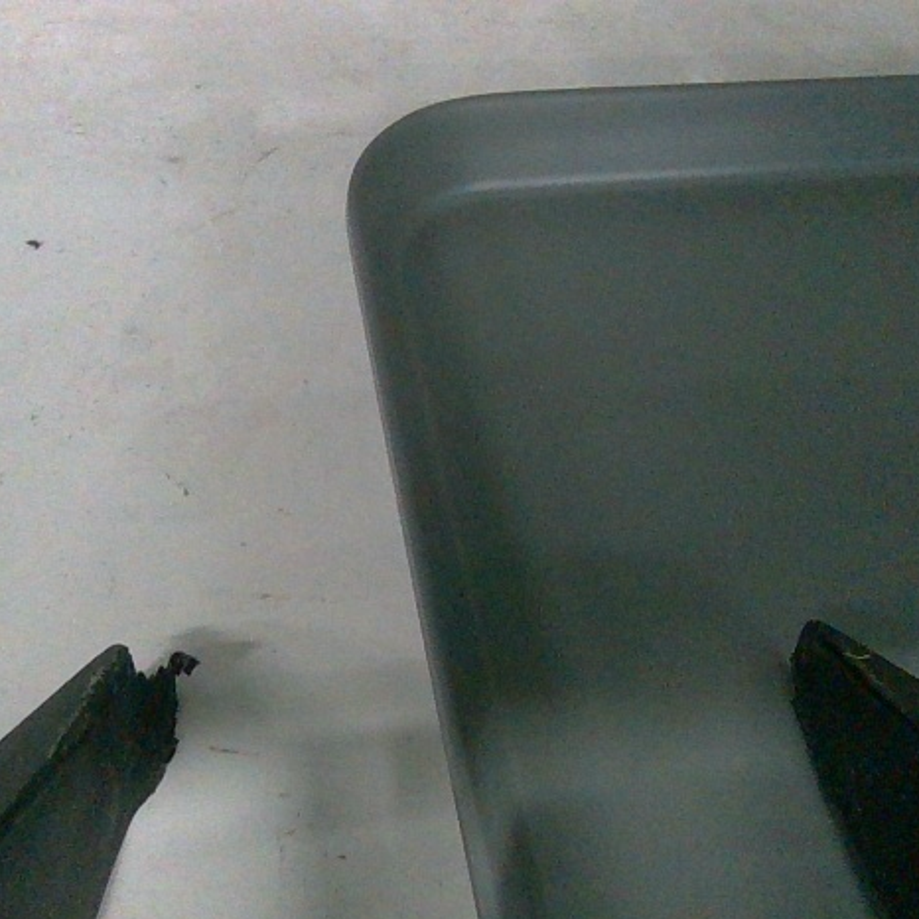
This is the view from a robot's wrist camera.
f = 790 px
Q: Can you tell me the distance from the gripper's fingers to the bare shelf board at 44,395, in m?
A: Looks like 0.08 m.
